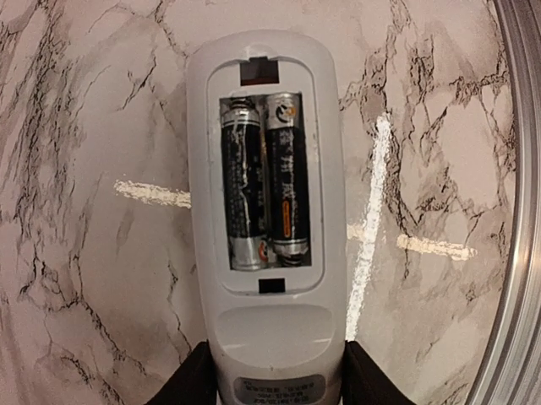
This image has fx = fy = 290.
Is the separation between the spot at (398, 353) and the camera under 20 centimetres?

Yes

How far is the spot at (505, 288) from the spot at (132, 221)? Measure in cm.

The spot at (505, 288) and the spot at (132, 221) sit about 18.7 centimetres from each other.

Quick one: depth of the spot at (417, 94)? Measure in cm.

The distance between the camera and the spot at (417, 94) comes out to 11.7 centimetres.

